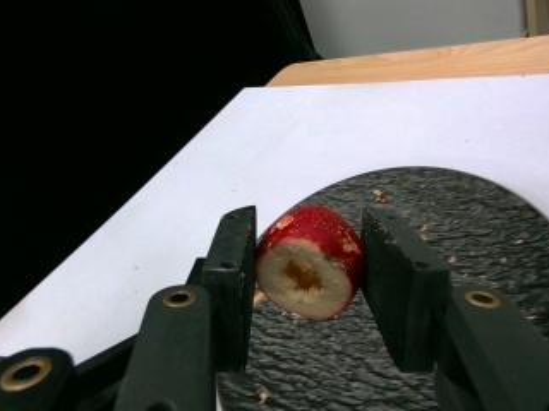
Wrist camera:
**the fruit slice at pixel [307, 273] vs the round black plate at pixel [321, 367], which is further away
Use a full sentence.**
As for the fruit slice at pixel [307, 273] and the round black plate at pixel [321, 367], the farther away is the round black plate.

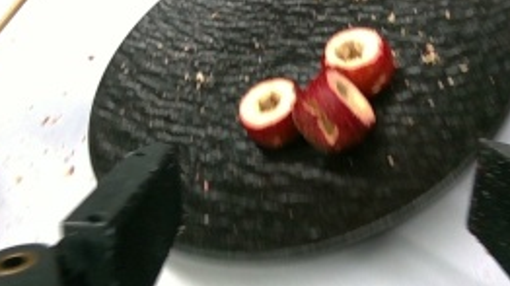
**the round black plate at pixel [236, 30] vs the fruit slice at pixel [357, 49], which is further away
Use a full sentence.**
As for the round black plate at pixel [236, 30] and the fruit slice at pixel [357, 49], the farther away is the round black plate.

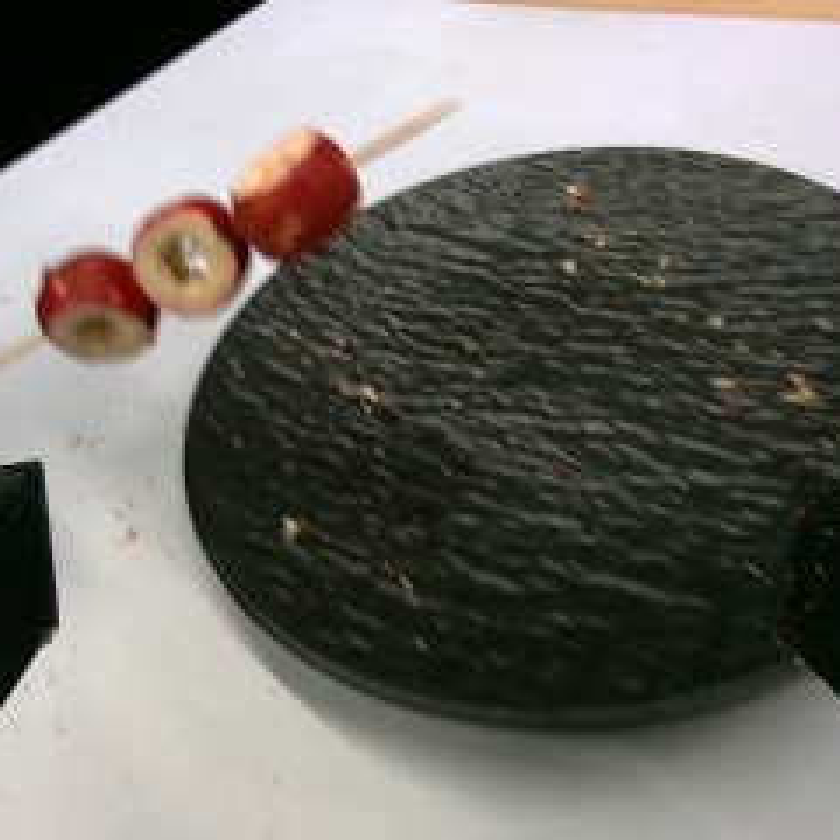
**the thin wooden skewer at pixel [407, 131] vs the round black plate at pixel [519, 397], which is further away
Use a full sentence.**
As for the thin wooden skewer at pixel [407, 131] and the round black plate at pixel [519, 397], the farther away is the thin wooden skewer.

